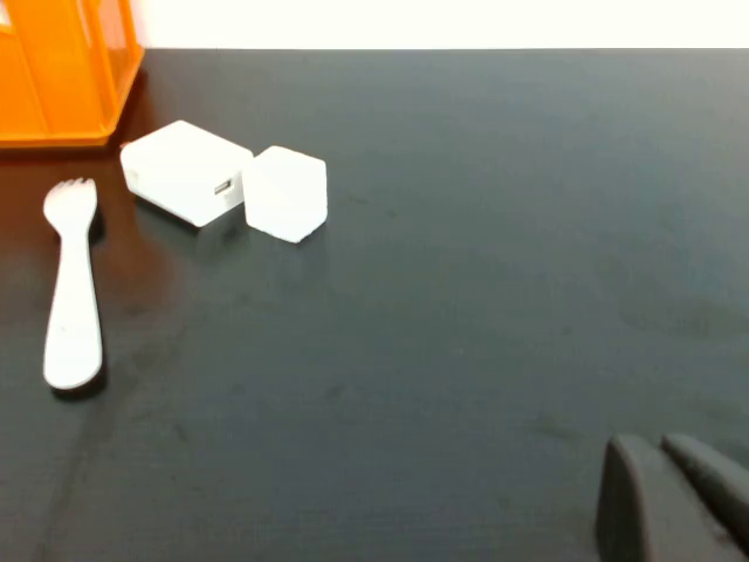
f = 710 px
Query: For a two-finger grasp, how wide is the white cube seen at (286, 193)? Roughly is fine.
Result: 4 cm
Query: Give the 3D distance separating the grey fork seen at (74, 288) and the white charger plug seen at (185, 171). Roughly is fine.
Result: 8 cm
